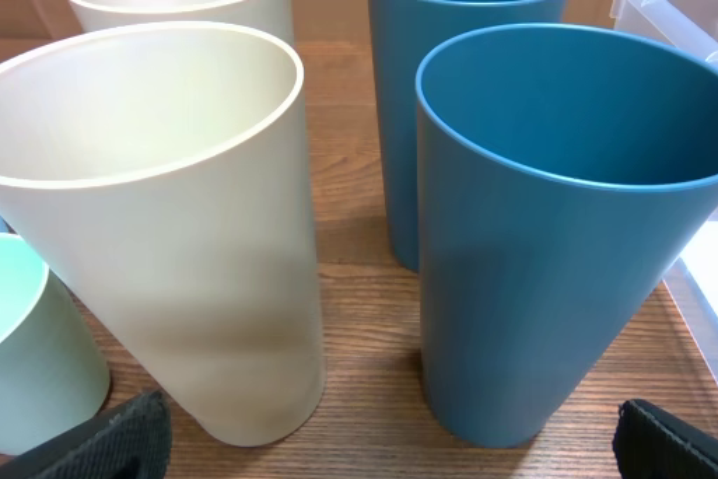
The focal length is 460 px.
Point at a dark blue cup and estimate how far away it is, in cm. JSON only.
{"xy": [561, 210], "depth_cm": 10.0}
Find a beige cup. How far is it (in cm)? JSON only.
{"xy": [171, 210], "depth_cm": 10.5}
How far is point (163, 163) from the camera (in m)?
0.171
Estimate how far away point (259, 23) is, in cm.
18.0
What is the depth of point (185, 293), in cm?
12.6
